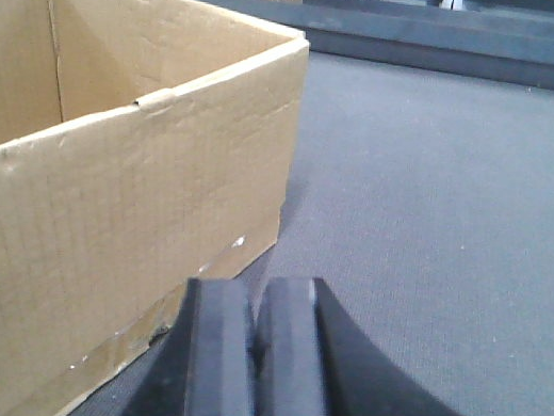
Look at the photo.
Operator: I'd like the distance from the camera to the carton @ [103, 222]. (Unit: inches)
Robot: 10.5 in
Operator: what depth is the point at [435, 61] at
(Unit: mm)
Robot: 975 mm
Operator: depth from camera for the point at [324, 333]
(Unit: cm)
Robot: 9.4 cm
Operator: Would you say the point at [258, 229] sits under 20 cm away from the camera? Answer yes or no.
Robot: no
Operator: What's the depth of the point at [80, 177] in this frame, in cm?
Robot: 24.2 cm
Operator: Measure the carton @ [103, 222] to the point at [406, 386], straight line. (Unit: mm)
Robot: 217 mm
